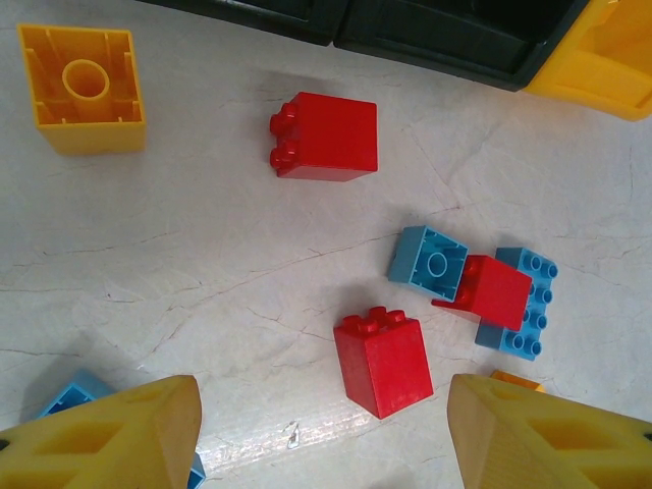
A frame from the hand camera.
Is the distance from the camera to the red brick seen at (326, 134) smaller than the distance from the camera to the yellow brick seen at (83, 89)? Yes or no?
no
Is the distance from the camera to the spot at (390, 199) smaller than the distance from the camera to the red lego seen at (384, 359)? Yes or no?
no
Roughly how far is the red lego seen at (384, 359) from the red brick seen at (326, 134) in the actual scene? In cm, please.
About 10.4 centimeters apart.
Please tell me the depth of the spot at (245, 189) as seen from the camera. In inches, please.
It's about 7.5 inches away.
